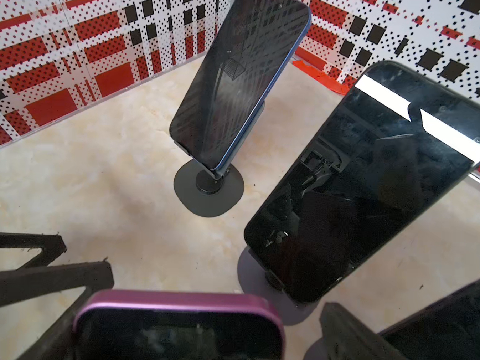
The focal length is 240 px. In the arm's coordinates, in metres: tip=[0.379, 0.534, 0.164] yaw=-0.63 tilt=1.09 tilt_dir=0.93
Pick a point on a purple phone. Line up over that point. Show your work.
Purple phone: pixel (179, 350)
Spot straight below the gripper: (203, 325)
Gap right in the picture ≈ -0.007 m
Gap up in the picture ≈ -0.009 m
Picture right, in the arm's axes = (cos(yaw), sin(yaw)) = (cos(-0.63), sin(-0.63)) = (0.808, -0.589)
Picture up, in the arm's axes = (-sin(yaw), cos(yaw)) = (0.589, 0.808)
Move = gap right × picture right + gap up × picture up = -0.007 × (0.808, -0.589) + (-0.009) × (0.589, 0.808) = (-0.011, -0.003) m
Target = tip + move = (0.379, 0.534) + (-0.011, -0.003) = (0.368, 0.531) m
Length of the move = √((-0.011)² + (-0.003)²) = 0.011 m
Lined up before moving (within 0.02 m)? 0.011 < 0.02, so yes
